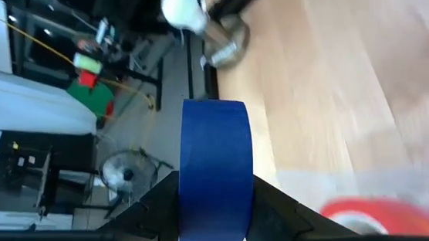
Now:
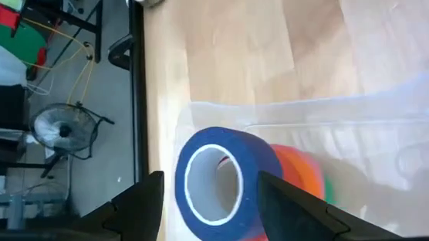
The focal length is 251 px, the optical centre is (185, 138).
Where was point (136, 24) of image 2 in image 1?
[212, 84]
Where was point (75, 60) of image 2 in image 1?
[137, 110]
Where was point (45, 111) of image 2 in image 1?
[112, 157]
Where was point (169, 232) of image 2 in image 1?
out of view
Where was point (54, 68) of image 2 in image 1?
[120, 118]
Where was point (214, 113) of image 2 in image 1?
[301, 169]
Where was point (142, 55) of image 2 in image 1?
hidden
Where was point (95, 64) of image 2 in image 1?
[155, 113]
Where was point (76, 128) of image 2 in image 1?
[137, 172]
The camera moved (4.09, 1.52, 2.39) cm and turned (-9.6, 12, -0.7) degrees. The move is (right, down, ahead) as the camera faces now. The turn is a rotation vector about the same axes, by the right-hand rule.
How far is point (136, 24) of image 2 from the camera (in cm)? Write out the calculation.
Same point in image 1: (212, 84)
Lens distortion: small
With the camera's turn undone = (212, 84) rotated by (9.6, -12, 0.7) degrees = (160, 38)
Disparity in x = 160 - 136 = 24 px
Pixels from centre = 160 - 185 = -25 px
Depth = (focal length × move right - pixels from centre × move ahead) / disparity = (251 × 4.09 - (-25) × 2.39) / 24 = (1026.59 - (-59.75)) / 24 = 1086.34 / 24 = 45.3 cm
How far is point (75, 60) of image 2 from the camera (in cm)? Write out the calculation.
Same point in image 1: (137, 110)
Lens distortion: small
With the camera's turn undone = (137, 110) rotated by (9.6, -12, 0.7) degrees = (77, 62)
Disparity in x = 77 - 75 = 2 px, too small to triangulate
Depth by eye ≈ 310.5 cm
